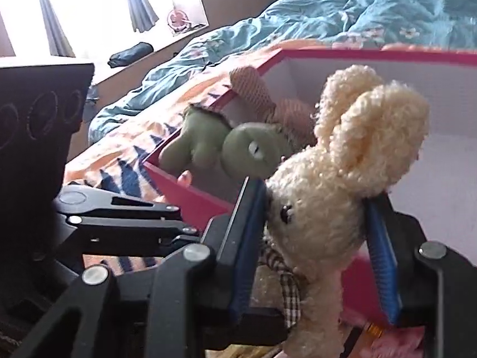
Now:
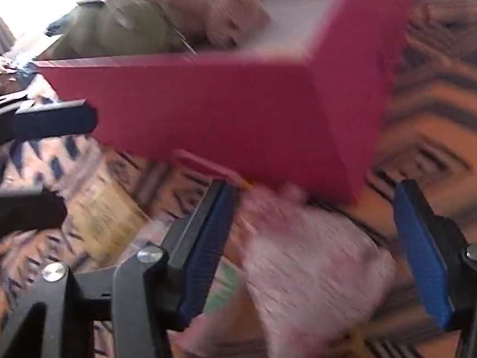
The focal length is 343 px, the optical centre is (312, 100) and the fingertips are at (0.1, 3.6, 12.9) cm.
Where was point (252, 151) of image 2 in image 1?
[376, 301]
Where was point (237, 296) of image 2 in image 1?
out of view
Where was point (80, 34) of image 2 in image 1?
[202, 148]
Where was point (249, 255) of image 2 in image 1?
out of view
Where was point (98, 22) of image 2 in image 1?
[225, 143]
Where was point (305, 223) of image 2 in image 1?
out of view
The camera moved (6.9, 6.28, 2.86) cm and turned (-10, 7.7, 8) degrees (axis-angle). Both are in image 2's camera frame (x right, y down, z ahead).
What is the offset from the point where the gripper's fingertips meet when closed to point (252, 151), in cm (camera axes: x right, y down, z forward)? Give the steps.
Match in image 1: (376, 301)
Lens distortion: too large to triangulate
Estimated depth ≈ 17.0 cm
Right of the camera = (x - centre x) × depth / focal length = (252 - 312) × 17.0 / 343 = -3.0 cm
Down from the camera = (y - centre y) × depth / focal length = (151 - 100) × 17.0 / 343 = 2.5 cm
Offset = (right, down, depth) - fingertips = (-3.0, 2.5, 17.0) - (0.1, 3.6, 12.9) = (-3.1, -1.1, 4.1) cm
Between the fingers? no
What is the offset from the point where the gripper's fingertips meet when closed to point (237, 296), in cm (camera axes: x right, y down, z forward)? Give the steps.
Match in image 1: out of view, so can't triangulate
Estimated depth ≈ 14.6 cm
Right of the camera ≈ -3.7 cm
Down from the camera ≈ 9.6 cm
Offset = (right, down, depth) - fingertips = (-3.7, 9.6, 14.6) - (0.1, 3.6, 12.9) = (-3.8, 6.0, 1.7) cm
Between the fingers? no
